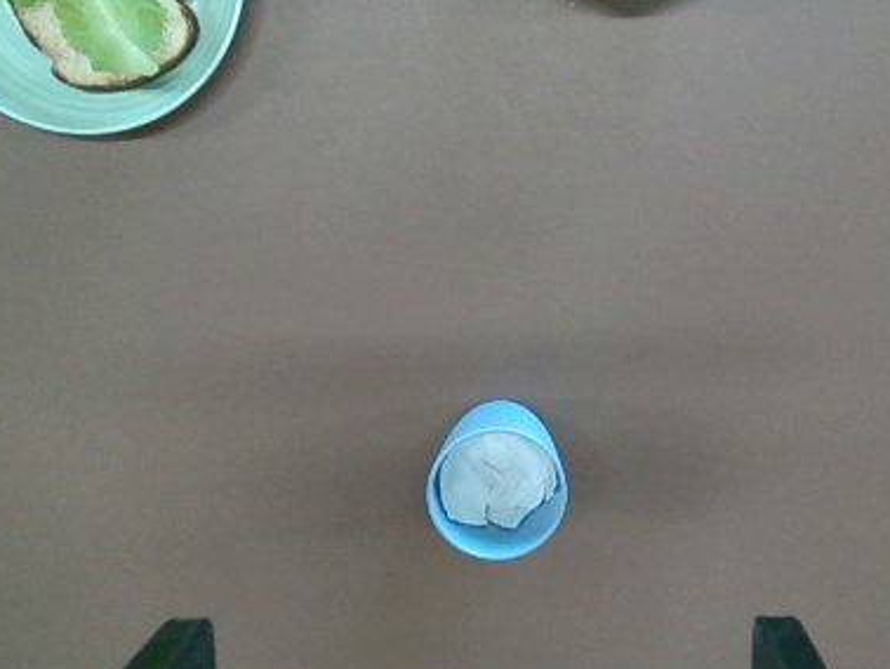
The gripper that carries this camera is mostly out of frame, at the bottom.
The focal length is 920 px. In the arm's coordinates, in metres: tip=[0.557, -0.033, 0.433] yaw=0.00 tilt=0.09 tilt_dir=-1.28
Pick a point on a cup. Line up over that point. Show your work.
Cup: pixel (493, 542)
Going straight down, the gripper lands at: (510, 270)
Error right in the picture: about -0.014 m
Error up in the picture: about -0.146 m
Picture right, in the arm's axes = (cos(yaw), sin(yaw)) = (cos(0.00), sin(0.00)) = (1.000, 0.000)
Picture up, in the arm's axes = (-sin(yaw), cos(yaw)) = (0.000, 1.000)
Move = error right * picture right + error up * picture up = -0.014 * (1.000, 0.000) + (-0.146) * (0.000, 1.000) = (-0.014, -0.146) m
Goal = tip + move = (0.557, -0.033) + (-0.014, -0.146) = (0.543, -0.179) m
Length of the move = sqrt((-0.014)^2 + (-0.146)^2) = 0.147 m
Lined up already (within 0.02 m)? 0.147 >= 0.02, so no
